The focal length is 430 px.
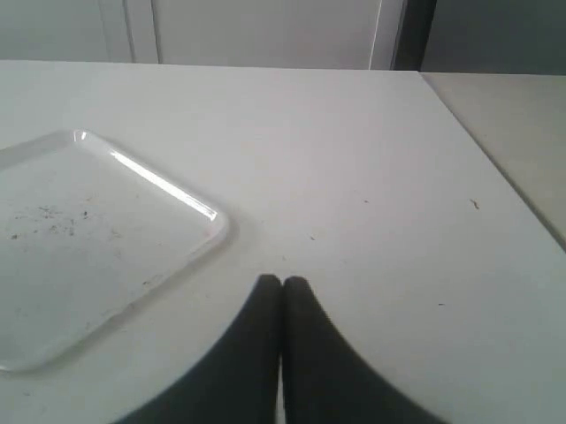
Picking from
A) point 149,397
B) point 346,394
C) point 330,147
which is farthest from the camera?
point 330,147

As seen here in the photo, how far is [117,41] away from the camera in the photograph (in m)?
1.10

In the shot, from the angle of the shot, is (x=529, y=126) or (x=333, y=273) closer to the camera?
(x=333, y=273)

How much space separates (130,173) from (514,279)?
14.01 inches

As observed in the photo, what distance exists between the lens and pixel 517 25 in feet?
3.08

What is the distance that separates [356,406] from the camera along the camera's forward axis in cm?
6.2

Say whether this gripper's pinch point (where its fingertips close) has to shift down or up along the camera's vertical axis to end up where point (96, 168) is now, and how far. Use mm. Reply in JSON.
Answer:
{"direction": "up", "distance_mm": 57}

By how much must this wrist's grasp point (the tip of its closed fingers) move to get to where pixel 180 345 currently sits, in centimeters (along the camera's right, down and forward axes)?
(-6.4, 6.6, 16.2)

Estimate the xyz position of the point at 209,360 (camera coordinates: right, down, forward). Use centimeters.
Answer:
(-1.2, 2.9, 7.5)

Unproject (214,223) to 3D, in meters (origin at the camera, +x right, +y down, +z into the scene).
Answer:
(-0.059, 0.027, 0.380)

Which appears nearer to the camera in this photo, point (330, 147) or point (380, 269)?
point (380, 269)

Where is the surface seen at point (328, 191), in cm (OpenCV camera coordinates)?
(4.6, -0.2, 43.0)

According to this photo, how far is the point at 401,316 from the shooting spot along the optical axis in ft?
1.01

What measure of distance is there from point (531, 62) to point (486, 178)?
0.64 meters

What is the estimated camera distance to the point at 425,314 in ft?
1.02

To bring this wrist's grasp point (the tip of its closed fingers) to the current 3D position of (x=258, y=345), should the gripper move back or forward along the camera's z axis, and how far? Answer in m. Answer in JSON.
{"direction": "back", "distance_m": 0.039}

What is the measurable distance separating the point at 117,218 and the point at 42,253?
0.06m

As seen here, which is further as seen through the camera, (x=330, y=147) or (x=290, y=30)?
(x=290, y=30)

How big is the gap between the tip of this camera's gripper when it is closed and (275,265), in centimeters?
22.5

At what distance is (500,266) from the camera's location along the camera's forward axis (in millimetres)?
355

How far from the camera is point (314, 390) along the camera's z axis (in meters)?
0.07

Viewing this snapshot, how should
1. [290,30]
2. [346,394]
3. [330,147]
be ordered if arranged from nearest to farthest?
[346,394], [330,147], [290,30]

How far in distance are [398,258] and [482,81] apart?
1.547 feet

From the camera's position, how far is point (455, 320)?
0.31 m

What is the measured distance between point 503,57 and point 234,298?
36.58 inches

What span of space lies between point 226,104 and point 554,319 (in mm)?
433

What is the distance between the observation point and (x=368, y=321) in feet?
1.00
